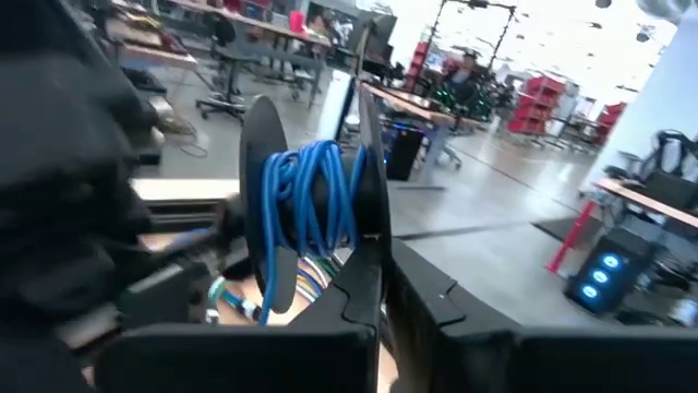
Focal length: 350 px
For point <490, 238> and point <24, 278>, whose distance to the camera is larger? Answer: As for point <490, 238> and point <24, 278>, the farther away is point <490, 238>.
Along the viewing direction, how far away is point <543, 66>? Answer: Along the camera's viewing axis, point <543, 66> is 5.17 m out.
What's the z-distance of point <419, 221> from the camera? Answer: The range from the camera to point <419, 221> is 2.75 m.
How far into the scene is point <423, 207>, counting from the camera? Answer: In this image, the depth of point <423, 207> is roughly 3.01 m.
